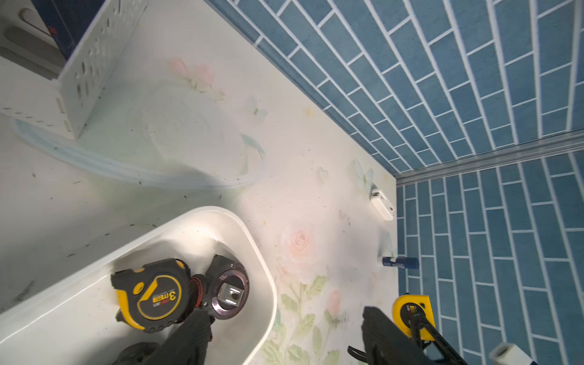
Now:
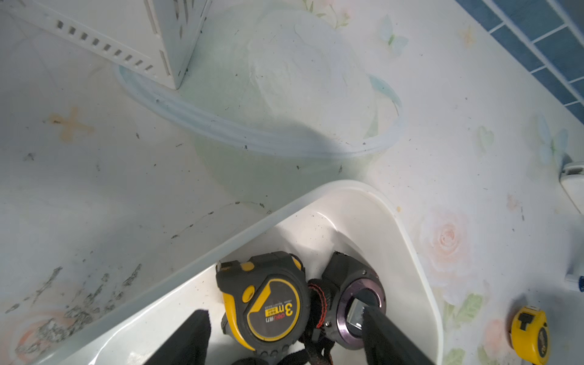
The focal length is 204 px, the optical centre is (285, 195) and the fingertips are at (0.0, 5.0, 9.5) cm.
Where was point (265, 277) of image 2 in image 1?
[153, 275]
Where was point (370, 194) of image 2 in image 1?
[225, 214]
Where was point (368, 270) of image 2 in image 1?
[236, 264]
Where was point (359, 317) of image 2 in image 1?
[228, 295]
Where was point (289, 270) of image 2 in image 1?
[172, 268]
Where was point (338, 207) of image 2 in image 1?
[215, 224]
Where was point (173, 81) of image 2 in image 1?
[73, 134]
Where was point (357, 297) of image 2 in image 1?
[226, 282]
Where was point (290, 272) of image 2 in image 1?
[173, 269]
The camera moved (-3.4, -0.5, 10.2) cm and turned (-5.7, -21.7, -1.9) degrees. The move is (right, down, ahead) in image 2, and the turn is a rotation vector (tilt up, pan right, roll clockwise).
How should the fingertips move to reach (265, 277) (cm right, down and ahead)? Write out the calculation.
Match in image 1: (153, 275)
Lens distortion: small
Corrected for the turn = (153, 275) rotated by (5.7, 21.7, 1.9) degrees = (245, 240)
Parallax in y = 240 - 277 = -37 px
Pixels from centre = 240 - 195 = 45 px
Depth = (focal length × move down - pixels from centre × move ahead) / parallax = (204 × (-0.5) - 45 × 10.2) / (-37) = (-102 - 459) / (-37) = -561 / (-37) = 15.2 cm
Right of the camera ≈ -1.5 cm
Down from the camera ≈ 5.7 cm
Offset = (right, down, depth) - fingertips = (-1.5, 5.7, 15.2) - (0.0, 5.0, 9.5) = (-1.5, 0.7, 5.7) cm
Between the fingers? no
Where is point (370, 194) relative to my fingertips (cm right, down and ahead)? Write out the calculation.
Match in image 1: (225, 214)
Lens distortion: small
Corrected for the turn = (225, 214) rotated by (5.7, 21.7, 1.9) degrees = (304, 192)
Parallax in x = 304 - 370 = -66 px
Pixels from centre = 304 - 285 = 19 px
Depth = (focal length × move right - pixels from centre × move ahead) / parallax = (204 × (-3.4) - 19 × 10.2) / (-66) = (-693.6 - 193.8) / (-66) = -887.4 / (-66) = 13.4 cm
Right of the camera = (x - centre x) × depth / focal length = (370 - 285) × 13.4 / 204 = 5.6 cm
Down from the camera = (y - centre y) × depth / focal length = (194 - 195) × 13.4 / 204 = -0.1 cm
Offset = (right, down, depth) - fingertips = (5.6, -0.1, 13.4) - (0.0, 5.0, 9.5) = (5.6, -5.1, 3.9) cm
Between the fingers? no
